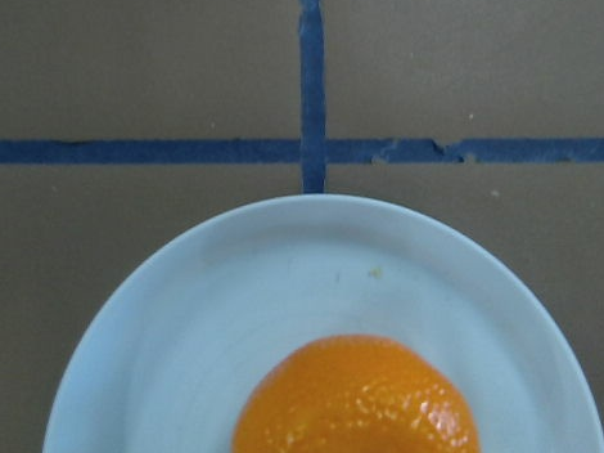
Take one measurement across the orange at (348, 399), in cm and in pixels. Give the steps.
Physical span ≈ 7.1 cm
Opposite edges: (249, 399), (463, 399)
Span in the image = 463 − 249 = 214 px
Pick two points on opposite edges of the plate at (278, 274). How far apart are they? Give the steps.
Physical span ≈ 16.0 cm
Opposite edges: (89, 329), (558, 329)
Span in the image = 558 − 89 = 469 px
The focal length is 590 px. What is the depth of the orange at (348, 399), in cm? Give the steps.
Distance from the camera = focal length × physical span / span in the image = 590 × 7.1 / 214 = 19.6 cm
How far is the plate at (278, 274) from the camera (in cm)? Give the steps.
Distance from the camera = focal length × physical span / span in the image = 590 × 16.0 / 469 = 20.1 cm
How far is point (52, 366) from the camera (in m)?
0.220
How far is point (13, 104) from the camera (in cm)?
23.8
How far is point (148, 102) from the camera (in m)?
0.238
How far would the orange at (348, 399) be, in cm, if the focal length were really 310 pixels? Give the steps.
Distance from the camera = focal length × physical span / span in the image = 310 × 7.1 / 214 = 10.3 cm
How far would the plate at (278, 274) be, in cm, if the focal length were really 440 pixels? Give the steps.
Distance from the camera = focal length × physical span / span in the image = 440 × 16.0 / 469 = 15.0 cm
